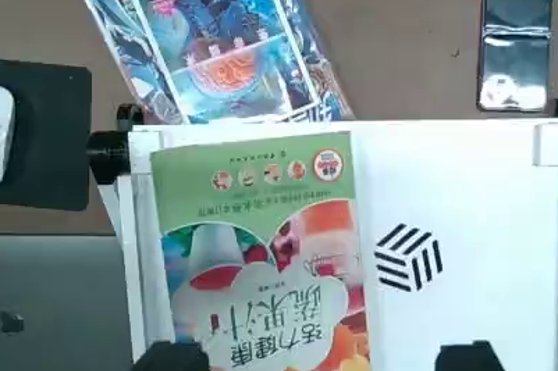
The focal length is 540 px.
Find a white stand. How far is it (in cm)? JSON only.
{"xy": [480, 250], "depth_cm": 50.5}
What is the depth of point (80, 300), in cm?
62.1
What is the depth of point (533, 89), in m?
0.590
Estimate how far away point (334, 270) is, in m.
0.480
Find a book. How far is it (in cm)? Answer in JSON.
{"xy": [263, 264], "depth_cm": 44.8}
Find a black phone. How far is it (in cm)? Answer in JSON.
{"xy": [516, 50], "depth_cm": 58.5}
